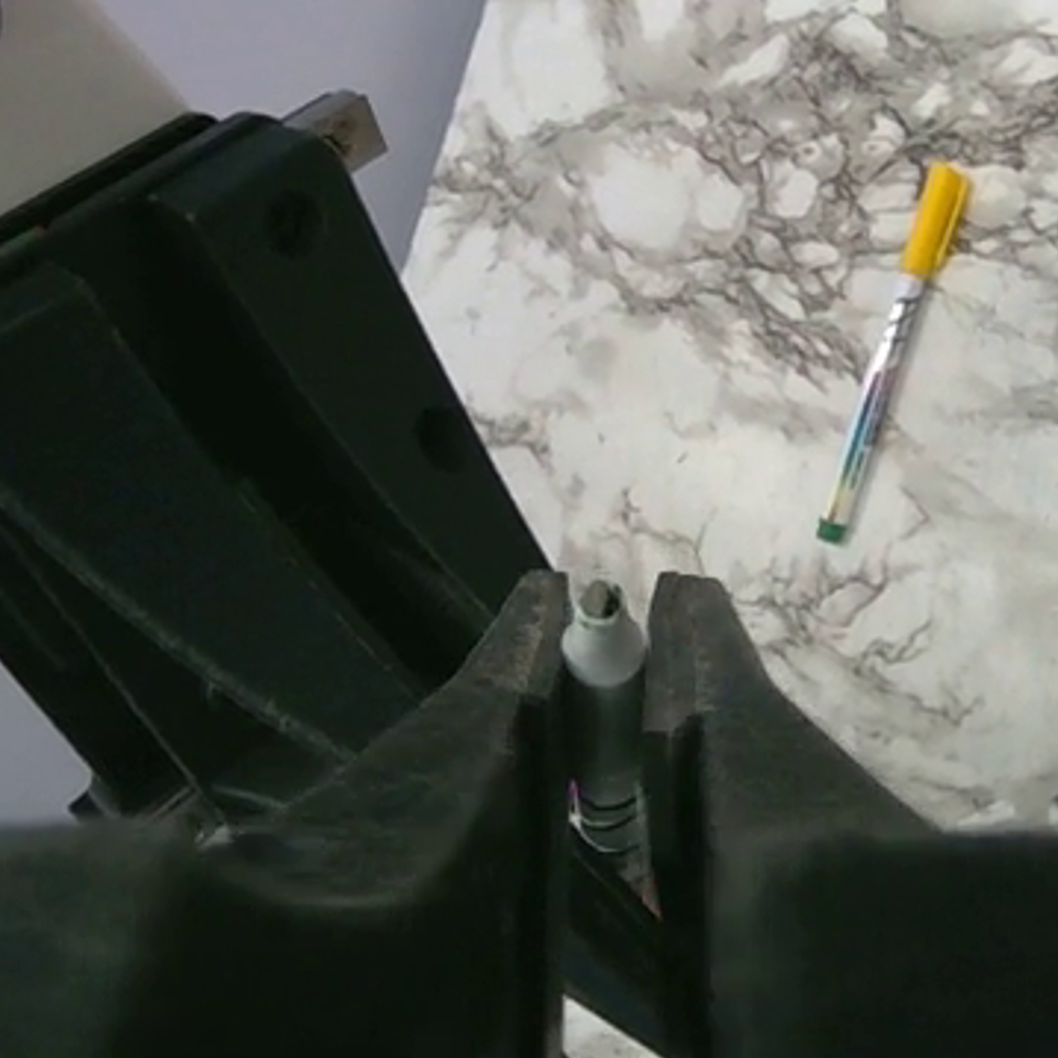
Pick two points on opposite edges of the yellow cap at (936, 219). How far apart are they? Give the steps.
True size ≈ 4.0 cm
Edges: (921, 275), (952, 167)
Size in the image = √((952 − 921)² + (275 − 167)²) = 112 px
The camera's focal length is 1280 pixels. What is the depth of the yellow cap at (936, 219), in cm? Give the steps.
Depth = focal length × true size ÷ size in the image = 1280 × 4.0 ÷ 112 = 45.7 cm
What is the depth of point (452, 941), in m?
0.065
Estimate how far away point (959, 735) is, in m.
0.413
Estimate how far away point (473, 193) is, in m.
0.699
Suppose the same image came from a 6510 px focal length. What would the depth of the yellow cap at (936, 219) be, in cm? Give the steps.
Depth = focal length × true size ÷ size in the image = 6510 × 4.0 ÷ 112 = 232.5 cm
